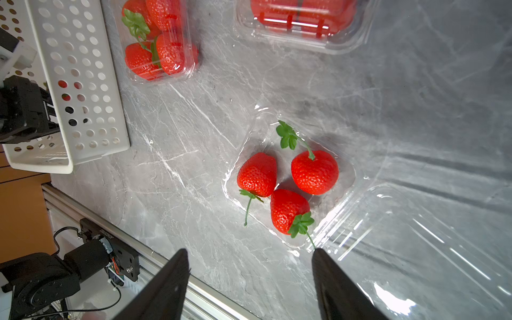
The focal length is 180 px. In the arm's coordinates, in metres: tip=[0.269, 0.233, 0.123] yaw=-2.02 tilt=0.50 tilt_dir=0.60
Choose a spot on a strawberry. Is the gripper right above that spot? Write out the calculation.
Strawberry: at (256, 179)
Where the gripper would land: (291, 193)
Error right in the image ≈ -0.032 m
Error up in the image ≈ 0.012 m
Image right, in the arm's axes = (cos(yaw), sin(yaw)) = (cos(-2.02), sin(-2.02)) = (-0.434, -0.901)
Image up, in the arm's axes = (-sin(yaw), cos(yaw)) = (0.901, -0.434)
Move = error right × image right + error up × image up = -0.032 × (-0.434, -0.901) + 0.012 × (0.901, -0.434) = (0.025, 0.024) m
Goal = tip + move = (0.269, 0.233) + (0.025, 0.024) = (0.294, 0.257) m
Length of the move = √(0.025² + 0.024²) = 0.035 m
Lined up (within 0.02 m)? 0.035 ≥ 0.02, so no
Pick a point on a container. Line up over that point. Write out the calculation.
Container: at (324, 26)
Where the gripper would land: (291, 193)
Error right in the image ≈ 0.020 m
Error up in the image ≈ 0.125 m
Image right, in the arm's axes = (cos(yaw), sin(yaw)) = (cos(-2.02), sin(-2.02)) = (-0.434, -0.901)
Image up, in the arm's axes = (-sin(yaw), cos(yaw)) = (0.901, -0.434)
Move = error right × image right + error up × image up = 0.020 × (-0.434, -0.901) + 0.125 × (0.901, -0.434) = (0.104, -0.072) m
Goal = tip + move = (0.269, 0.233) + (0.104, -0.072) = (0.373, 0.161) m
Length of the move = √(0.104² + (-0.072)²) = 0.126 m
Lined up before moving (within 0.02 m)? 0.126 ≥ 0.02, so no
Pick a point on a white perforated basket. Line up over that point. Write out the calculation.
White perforated basket: at (61, 27)
Where the gripper would land: (291, 193)
Error right in the image ≈ -0.281 m
Error up in the image ≈ 0.164 m
Image right, in the arm's axes = (cos(yaw), sin(yaw)) = (cos(-2.02), sin(-2.02)) = (-0.434, -0.901)
Image up, in the arm's axes = (-sin(yaw), cos(yaw)) = (0.901, -0.434)
Move = error right × image right + error up × image up = -0.281 × (-0.434, -0.901) + 0.164 × (0.901, -0.434) = (0.270, 0.182) m
Goal = tip + move = (0.269, 0.233) + (0.270, 0.182) = (0.539, 0.415) m
Length of the move = √(0.270² + 0.182²) = 0.326 m
Lined up before moving (within 0.02 m)? 0.326 ≥ 0.02, so no
